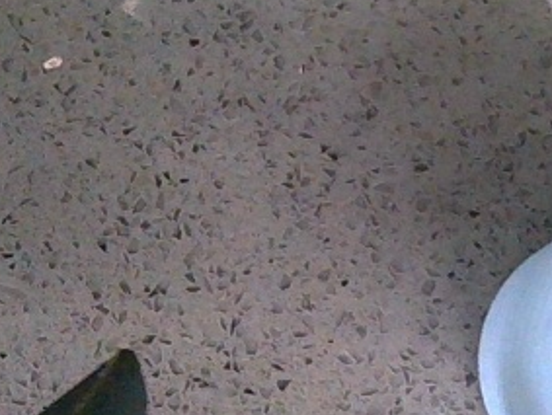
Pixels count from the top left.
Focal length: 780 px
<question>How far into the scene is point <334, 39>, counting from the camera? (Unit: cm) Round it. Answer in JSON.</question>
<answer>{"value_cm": 18}</answer>
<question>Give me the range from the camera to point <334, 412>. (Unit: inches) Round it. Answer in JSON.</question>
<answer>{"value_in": 7}</answer>
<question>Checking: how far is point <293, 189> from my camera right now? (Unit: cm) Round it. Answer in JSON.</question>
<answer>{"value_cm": 18}</answer>
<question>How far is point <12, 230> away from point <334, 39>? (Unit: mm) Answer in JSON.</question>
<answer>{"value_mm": 83}</answer>
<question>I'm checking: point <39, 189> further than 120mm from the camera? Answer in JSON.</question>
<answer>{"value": true}</answer>
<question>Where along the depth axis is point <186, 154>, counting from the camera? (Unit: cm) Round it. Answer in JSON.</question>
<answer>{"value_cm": 18}</answer>
